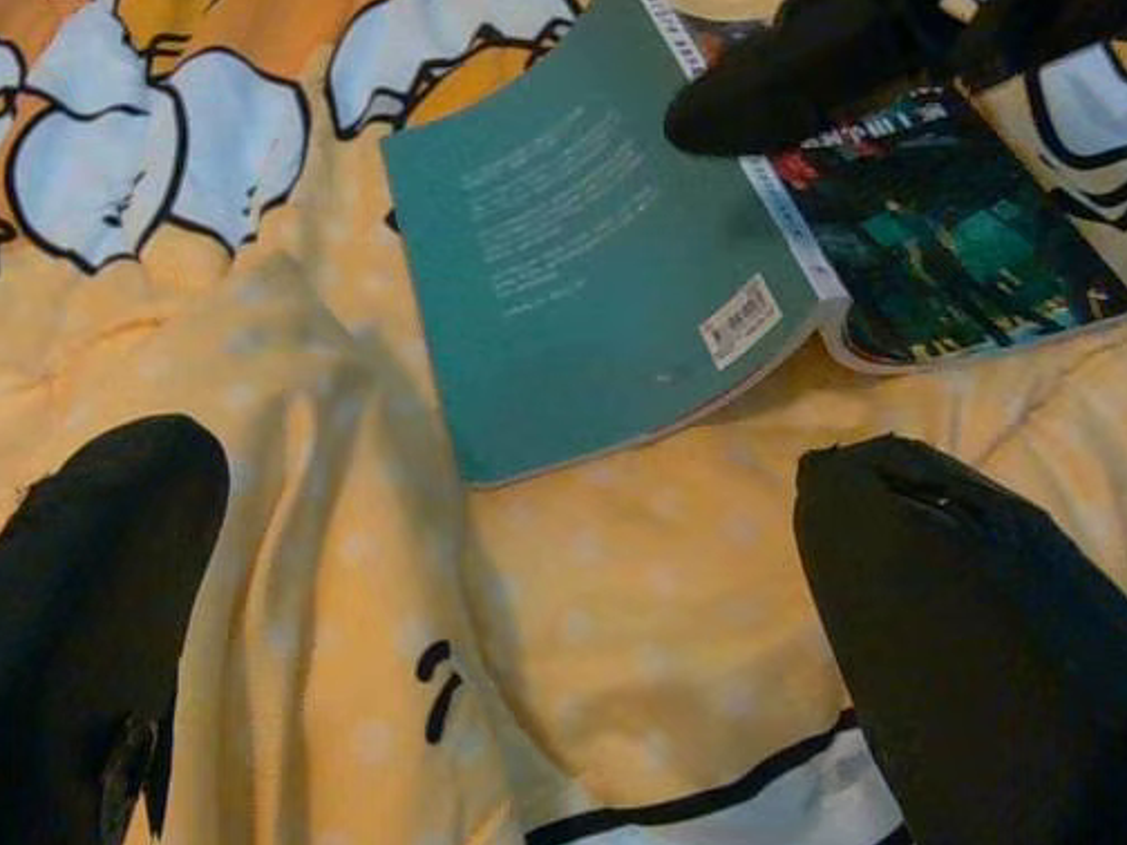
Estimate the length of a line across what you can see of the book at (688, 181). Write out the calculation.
Physical size ≈ 23.2 cm
Edge pixels: (407, 256), (968, 107)
Apparent size = √((968 - 407)² + (256 - 107)²) = 580 px
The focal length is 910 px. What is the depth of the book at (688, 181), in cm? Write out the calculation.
Distance = focal length · physical size / apparent size = 910 · 23.2 / 580 = 36.4 cm
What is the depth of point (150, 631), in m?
0.082
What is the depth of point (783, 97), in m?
0.210
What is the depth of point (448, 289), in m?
0.371
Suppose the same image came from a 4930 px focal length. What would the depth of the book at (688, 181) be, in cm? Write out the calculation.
Distance = focal length · physical size / apparent size = 4930 · 23.2 / 580 = 197.2 cm
